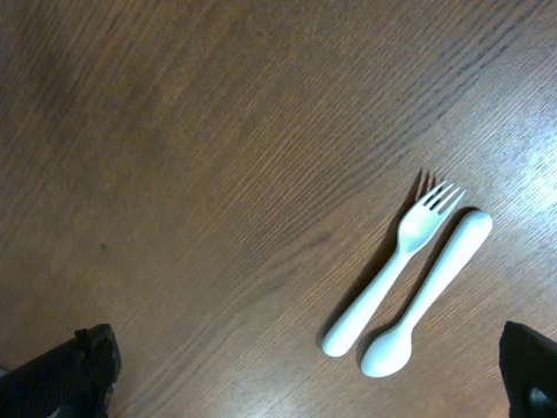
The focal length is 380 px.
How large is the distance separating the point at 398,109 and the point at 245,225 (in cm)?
12.7

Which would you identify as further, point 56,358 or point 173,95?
point 173,95

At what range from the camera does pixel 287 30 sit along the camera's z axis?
0.715 feet

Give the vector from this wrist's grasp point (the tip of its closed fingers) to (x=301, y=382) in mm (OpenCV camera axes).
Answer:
(14, 110, 217)

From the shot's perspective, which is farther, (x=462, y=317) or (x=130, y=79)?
(x=462, y=317)

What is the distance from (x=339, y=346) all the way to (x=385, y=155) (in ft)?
0.49

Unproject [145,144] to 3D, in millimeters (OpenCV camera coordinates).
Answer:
(-85, -42, 247)

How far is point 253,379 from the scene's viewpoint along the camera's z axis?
313 mm

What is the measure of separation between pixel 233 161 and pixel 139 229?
3.31 inches

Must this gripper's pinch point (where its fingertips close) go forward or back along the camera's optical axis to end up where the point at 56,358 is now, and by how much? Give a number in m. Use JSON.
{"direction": "back", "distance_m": 0.018}

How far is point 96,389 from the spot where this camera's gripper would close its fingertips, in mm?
48

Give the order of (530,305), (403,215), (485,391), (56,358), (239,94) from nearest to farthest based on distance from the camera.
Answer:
(56,358)
(239,94)
(403,215)
(530,305)
(485,391)

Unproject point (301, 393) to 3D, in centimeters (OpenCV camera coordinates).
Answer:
(1.9, 15.5, 31.6)

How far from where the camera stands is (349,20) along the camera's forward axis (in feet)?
0.70

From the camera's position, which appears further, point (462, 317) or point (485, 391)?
point (485, 391)

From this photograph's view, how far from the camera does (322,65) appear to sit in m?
0.22

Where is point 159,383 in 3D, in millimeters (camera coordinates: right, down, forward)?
(-99, 146, 320)

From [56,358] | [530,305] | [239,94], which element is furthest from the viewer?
[530,305]

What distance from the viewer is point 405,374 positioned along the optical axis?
11.96 inches

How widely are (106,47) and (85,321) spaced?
20.3cm

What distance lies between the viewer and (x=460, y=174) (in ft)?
0.79

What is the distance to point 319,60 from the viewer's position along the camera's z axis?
0.731 ft

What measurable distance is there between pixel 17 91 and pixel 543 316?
399 mm

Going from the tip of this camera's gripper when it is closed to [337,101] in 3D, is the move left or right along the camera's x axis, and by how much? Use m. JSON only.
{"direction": "right", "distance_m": 0.031}

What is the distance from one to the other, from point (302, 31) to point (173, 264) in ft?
0.59

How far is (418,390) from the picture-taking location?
1.015 feet

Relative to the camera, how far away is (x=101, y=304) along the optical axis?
0.964ft
